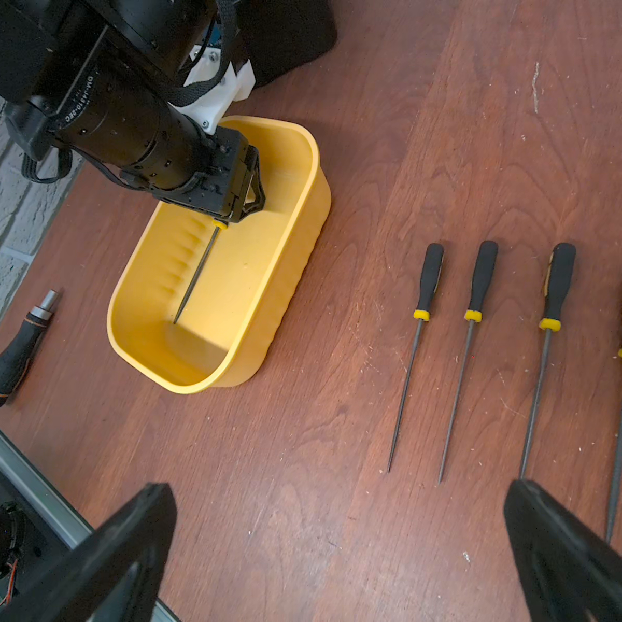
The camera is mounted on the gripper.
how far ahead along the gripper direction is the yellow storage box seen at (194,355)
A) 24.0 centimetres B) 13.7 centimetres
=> A) 24.0 centimetres
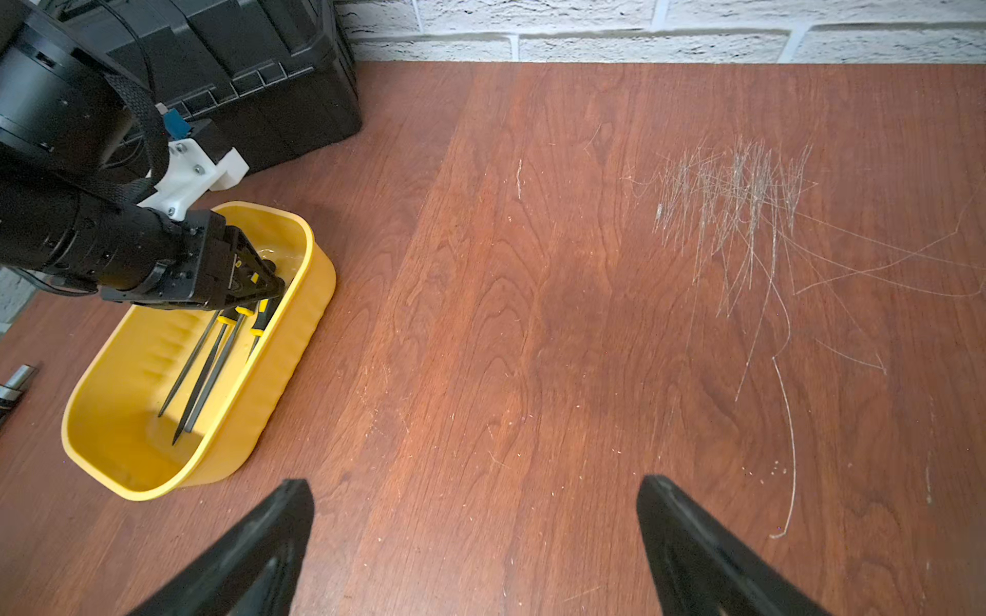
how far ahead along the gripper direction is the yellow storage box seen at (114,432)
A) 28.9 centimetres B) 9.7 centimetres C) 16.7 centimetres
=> C) 16.7 centimetres
